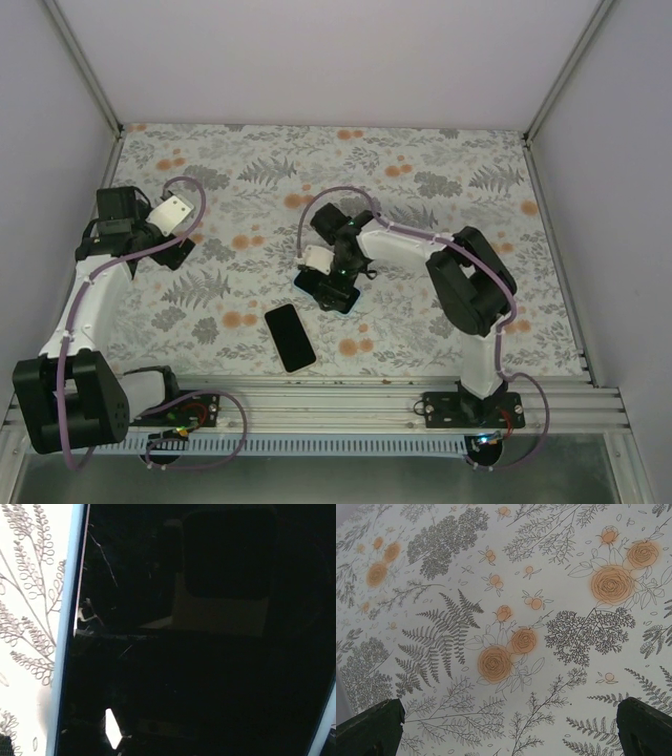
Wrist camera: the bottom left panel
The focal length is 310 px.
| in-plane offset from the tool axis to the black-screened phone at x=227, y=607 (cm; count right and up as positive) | (2, 4) |
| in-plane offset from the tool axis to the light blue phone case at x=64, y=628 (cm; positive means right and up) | (-3, 3) |
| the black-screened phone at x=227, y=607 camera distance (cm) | 8 |
